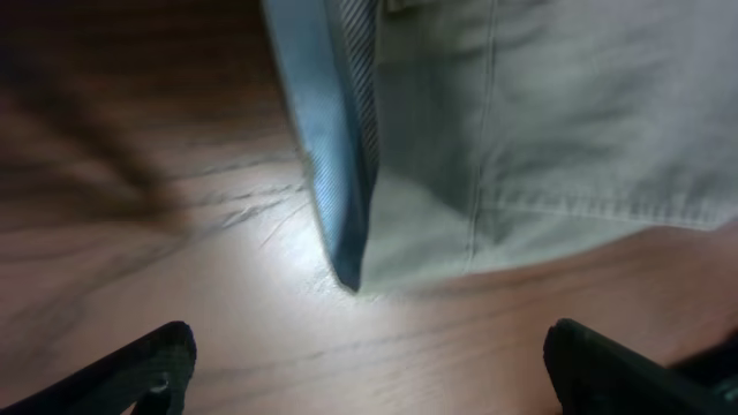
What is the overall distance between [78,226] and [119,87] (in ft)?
0.143

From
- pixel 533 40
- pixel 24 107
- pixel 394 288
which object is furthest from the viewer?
pixel 394 288

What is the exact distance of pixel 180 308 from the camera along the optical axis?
0.130 meters

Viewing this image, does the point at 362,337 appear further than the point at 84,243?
Yes

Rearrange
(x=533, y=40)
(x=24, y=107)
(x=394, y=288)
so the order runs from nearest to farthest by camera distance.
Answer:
(x=24, y=107) < (x=533, y=40) < (x=394, y=288)

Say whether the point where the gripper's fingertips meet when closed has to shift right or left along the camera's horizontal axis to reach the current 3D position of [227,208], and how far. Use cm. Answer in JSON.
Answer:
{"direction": "left", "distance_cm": 4.5}

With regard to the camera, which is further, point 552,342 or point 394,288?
point 394,288

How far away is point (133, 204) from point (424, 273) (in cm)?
10.6

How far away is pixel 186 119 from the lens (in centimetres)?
10.6

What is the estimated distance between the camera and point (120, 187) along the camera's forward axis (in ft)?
0.354

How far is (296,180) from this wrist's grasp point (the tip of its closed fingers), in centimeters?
5.6

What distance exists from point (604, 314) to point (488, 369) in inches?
2.99

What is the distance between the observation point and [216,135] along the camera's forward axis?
110 millimetres

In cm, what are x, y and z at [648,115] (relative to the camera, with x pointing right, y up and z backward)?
(11.6, 3.8, -15.5)

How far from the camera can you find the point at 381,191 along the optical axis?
0.133 metres

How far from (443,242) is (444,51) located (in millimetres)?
70

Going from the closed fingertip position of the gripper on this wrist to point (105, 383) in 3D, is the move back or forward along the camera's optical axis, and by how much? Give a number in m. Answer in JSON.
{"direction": "back", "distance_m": 0.031}

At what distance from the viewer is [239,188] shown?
0.119 metres

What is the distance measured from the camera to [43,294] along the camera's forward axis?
0.114 m

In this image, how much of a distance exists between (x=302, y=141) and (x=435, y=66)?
4.9 cm

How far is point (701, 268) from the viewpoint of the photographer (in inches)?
8.74

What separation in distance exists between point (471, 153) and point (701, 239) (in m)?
0.171

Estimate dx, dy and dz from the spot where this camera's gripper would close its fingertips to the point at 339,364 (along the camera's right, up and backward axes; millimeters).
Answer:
(-13, -36, -69)

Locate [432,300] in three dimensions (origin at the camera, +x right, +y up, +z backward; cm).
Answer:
(2.7, -4.1, -16.6)

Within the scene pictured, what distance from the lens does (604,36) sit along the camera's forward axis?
0.134 meters

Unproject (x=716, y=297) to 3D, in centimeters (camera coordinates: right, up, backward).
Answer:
(22.7, -5.9, -24.3)

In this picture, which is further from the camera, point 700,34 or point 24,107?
point 700,34
